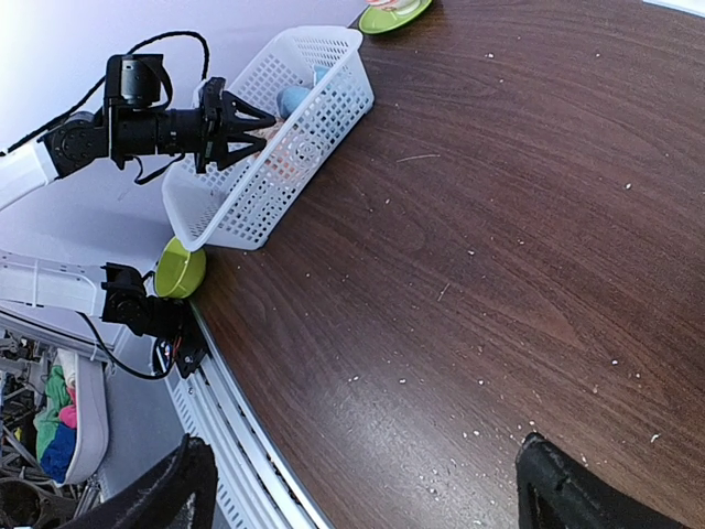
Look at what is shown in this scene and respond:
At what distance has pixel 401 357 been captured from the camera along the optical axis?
0.332 metres

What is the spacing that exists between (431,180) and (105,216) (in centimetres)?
59.7

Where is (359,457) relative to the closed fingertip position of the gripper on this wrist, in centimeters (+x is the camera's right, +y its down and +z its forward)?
(0.0, 12.6, 22.1)

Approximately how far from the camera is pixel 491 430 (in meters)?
0.261

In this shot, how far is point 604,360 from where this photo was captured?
231 mm

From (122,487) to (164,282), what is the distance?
41.1 centimetres

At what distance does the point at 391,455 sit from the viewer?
298 millimetres

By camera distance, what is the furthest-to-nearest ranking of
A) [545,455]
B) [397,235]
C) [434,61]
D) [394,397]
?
[434,61]
[397,235]
[394,397]
[545,455]

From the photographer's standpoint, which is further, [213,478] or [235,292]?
[235,292]

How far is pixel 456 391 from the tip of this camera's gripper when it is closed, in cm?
22.0

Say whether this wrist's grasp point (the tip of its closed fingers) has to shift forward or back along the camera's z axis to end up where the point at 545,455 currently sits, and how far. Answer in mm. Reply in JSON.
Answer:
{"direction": "back", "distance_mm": 17}

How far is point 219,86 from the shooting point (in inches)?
16.95

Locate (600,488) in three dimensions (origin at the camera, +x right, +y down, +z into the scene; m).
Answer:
(0.051, 0.048, 0.057)

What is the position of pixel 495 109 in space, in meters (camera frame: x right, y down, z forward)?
(0.152, -0.169, 0.372)

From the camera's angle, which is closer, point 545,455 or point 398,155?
point 545,455

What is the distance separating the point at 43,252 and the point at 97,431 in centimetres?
36.5

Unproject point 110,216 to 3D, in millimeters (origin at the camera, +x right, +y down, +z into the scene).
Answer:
(-472, -87, 602)

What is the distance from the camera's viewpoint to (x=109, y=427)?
1.986 feet

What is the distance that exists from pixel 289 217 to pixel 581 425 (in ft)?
1.373

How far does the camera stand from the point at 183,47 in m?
0.538

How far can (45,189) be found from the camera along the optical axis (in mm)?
498

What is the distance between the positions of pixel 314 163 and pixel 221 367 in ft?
0.986

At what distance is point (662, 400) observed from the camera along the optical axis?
19.3cm

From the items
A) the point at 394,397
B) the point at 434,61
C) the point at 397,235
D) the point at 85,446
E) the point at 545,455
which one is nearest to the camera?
the point at 545,455

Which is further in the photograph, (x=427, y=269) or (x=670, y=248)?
(x=427, y=269)

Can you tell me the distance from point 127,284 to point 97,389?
1.227 feet

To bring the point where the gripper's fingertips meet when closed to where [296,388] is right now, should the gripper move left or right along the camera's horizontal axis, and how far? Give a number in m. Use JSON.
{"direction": "left", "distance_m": 0.068}
